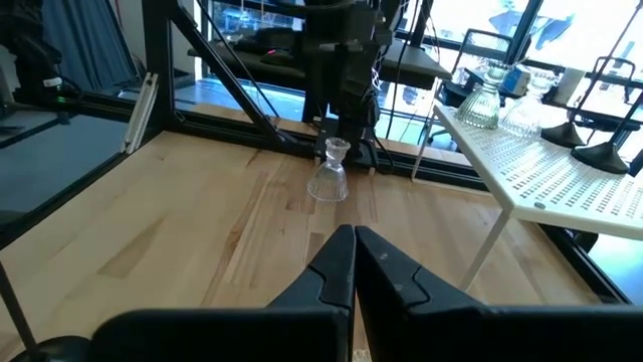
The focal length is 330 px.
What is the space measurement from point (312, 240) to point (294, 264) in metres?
0.053

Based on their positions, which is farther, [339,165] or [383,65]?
[383,65]

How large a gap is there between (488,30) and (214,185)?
3.546 meters

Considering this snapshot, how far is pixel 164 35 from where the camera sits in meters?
0.536

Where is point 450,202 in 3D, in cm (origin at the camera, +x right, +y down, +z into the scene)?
(22.7, 3.9, 59.8)

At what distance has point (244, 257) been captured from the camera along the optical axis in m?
0.389

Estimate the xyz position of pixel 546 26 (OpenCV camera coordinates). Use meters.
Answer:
(2.118, -1.498, 3.113)

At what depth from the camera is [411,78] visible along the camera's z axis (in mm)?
987

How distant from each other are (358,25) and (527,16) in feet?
11.761

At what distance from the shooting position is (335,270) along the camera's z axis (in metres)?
0.071

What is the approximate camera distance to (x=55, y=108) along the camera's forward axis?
0.624 meters

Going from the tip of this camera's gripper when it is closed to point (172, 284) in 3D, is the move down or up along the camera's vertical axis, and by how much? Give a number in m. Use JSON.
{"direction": "down", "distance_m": 0.089}

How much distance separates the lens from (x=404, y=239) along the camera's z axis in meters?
0.479

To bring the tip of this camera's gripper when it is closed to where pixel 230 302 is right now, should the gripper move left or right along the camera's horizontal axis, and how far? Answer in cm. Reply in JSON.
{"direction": "left", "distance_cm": 11.1}

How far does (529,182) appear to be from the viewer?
1.157 feet

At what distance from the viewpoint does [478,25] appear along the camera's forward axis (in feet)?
10.421

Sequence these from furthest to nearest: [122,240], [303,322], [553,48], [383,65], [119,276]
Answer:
[553,48], [383,65], [122,240], [119,276], [303,322]

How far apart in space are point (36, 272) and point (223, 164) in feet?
0.954

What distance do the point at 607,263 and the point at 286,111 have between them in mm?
845

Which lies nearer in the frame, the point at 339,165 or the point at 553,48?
the point at 339,165

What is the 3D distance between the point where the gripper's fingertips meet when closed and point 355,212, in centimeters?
40.6

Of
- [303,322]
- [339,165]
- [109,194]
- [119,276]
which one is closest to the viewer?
[303,322]

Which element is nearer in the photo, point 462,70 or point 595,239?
point 595,239

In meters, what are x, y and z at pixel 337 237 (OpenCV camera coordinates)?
(0.003, 0.016, 0.092)

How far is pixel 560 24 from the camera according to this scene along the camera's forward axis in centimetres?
308.9

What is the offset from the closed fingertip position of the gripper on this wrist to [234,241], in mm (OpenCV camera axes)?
(-128, 58, 300)

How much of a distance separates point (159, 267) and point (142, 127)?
0.317 metres
